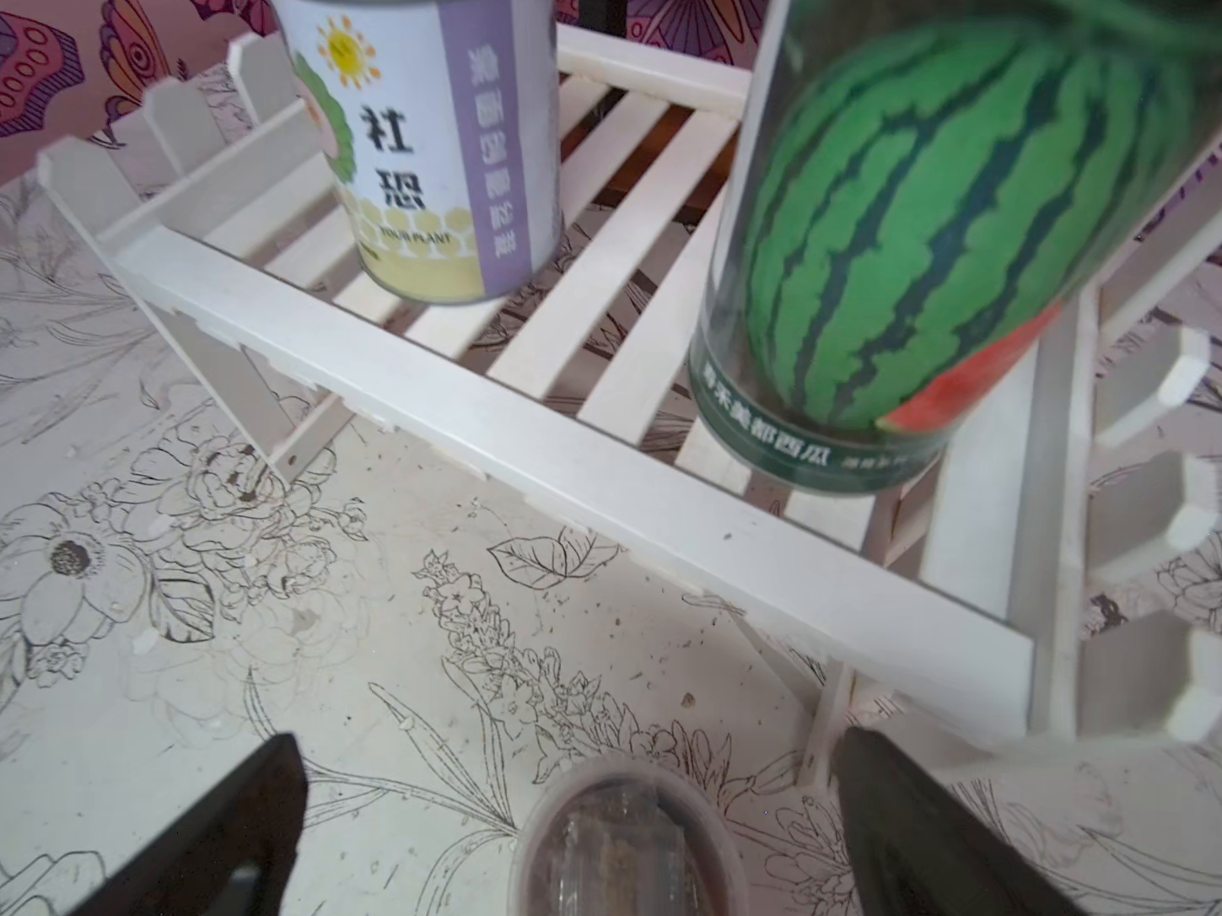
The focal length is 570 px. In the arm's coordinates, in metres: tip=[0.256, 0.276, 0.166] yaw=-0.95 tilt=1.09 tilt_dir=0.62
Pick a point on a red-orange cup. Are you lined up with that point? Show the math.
Red-orange cup: at (624, 859)
Spot straight below the gripper: (579, 823)
Offset right in the picture ≈ 0.014 m
Offset up in the picture ≈ -0.008 m
Picture right, in the arm's axes = (cos(yaw), sin(yaw)) = (cos(-0.95), sin(-0.95)) = (0.582, -0.813)
Picture up, in the arm's axes = (-sin(yaw), cos(yaw)) = (0.813, 0.582)
Move = offset right × picture right + offset up × picture up = 0.014 × (0.582, -0.813) + (-0.008) × (0.813, 0.582) = (0.002, -0.016) m
Goal = tip + move = (0.256, 0.276) + (0.002, -0.016) = (0.258, 0.260) m
Length of the move = √(0.002² + (-0.016)²) = 0.016 m
Lined up (within 0.02 m)? 0.016 < 0.02, so yes
